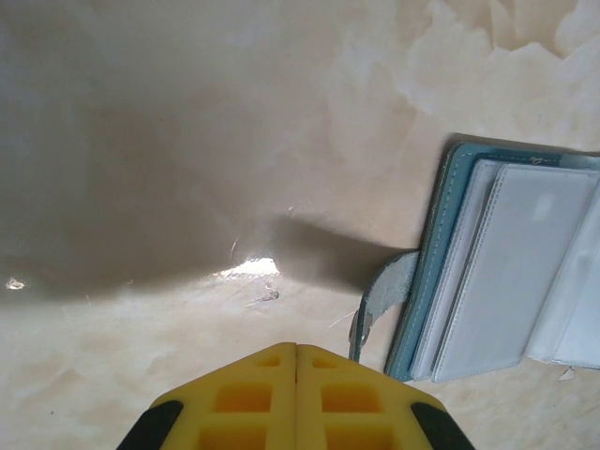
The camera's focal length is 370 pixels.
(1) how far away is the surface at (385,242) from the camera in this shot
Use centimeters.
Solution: Looks like 13.4 cm.
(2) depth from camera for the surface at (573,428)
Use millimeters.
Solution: 262 mm from the camera.
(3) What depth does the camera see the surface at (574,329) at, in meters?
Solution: Approximately 0.175 m.
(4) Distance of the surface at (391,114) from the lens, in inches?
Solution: Around 4.5 in.
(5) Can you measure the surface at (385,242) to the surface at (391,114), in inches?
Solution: Roughly 1.8 in.
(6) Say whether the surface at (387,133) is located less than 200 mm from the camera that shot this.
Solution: Yes.
